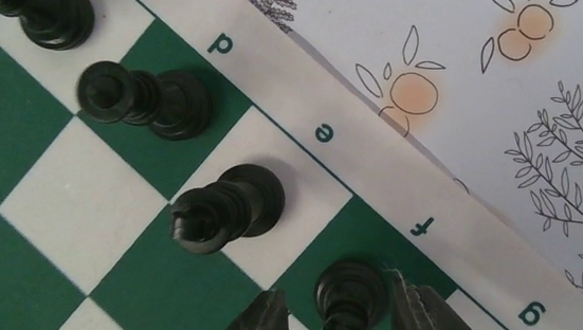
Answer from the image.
Q: What depth does the camera see the surface at (412, 99) at (centimeters)? Number only.
A: 12.0
Q: depth of the surface at (378, 20)
(Unit: centimeters) Number only.
A: 12.0
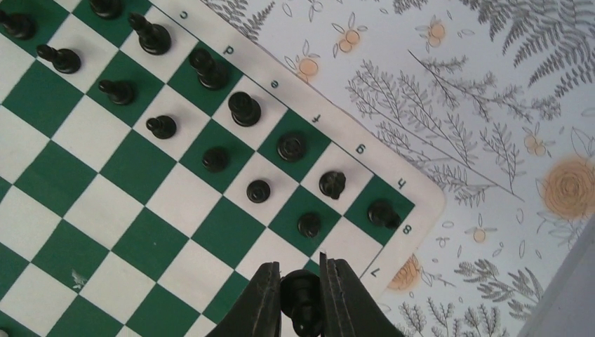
Q: What depth does the camera see the surface at (241, 227) at (centimeters)? Number only.
A: 20.5
Q: depth of the surface at (45, 81)
(Unit: centimeters) Number only.
A: 19.4
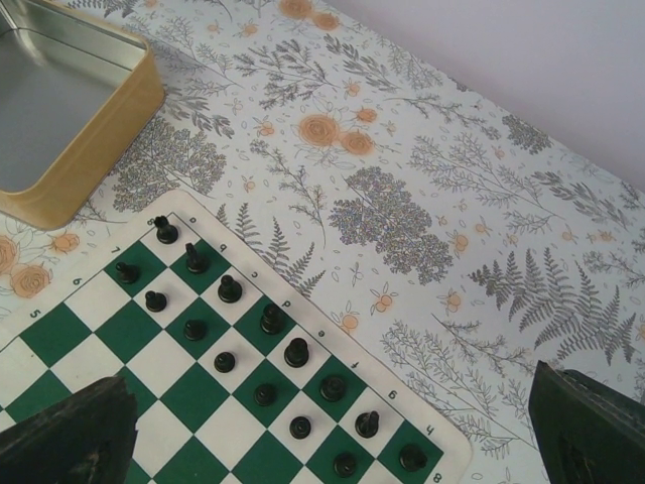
Q: What depth does the camera see the surface at (256, 361) at (centimeters)? Number only.
A: 33.7
Q: depth of the surface at (90, 270)
(Unit: centimeters) Number only.
A: 35.6
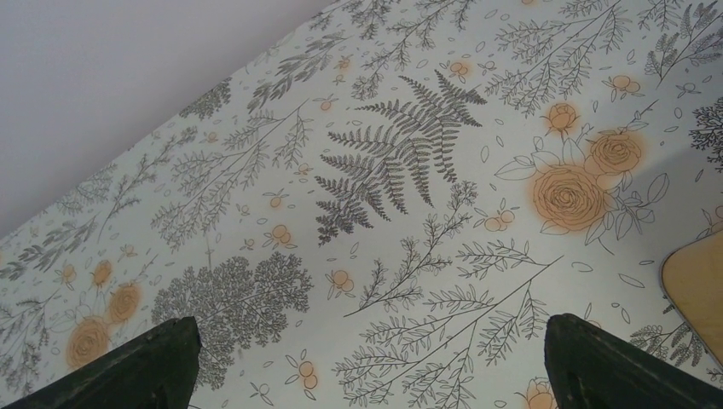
Q: What depth does the camera see the surface at (513, 80) at (centimeters)? Number only.
A: 26.2
Q: depth of the surface at (566, 204)
(Unit: centimeters) Number only.
A: 22.4
